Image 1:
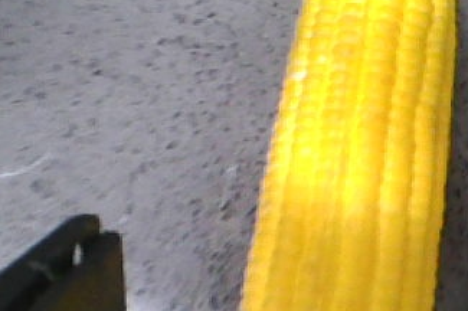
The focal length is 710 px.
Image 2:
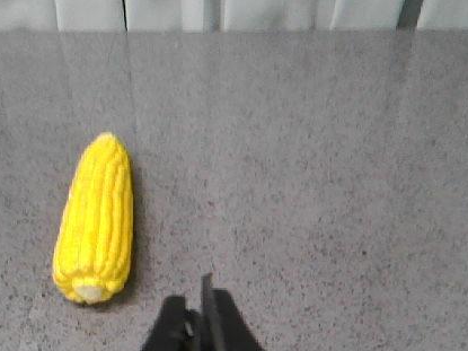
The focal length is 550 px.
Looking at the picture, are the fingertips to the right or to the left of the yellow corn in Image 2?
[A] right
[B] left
[A]
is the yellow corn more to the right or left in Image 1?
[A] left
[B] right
[B]
